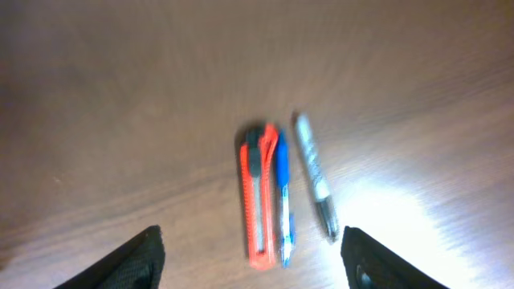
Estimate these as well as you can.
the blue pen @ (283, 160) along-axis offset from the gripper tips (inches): 6.2
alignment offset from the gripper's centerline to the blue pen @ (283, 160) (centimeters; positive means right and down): 2.7, 5.2
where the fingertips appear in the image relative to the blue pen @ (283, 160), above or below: below
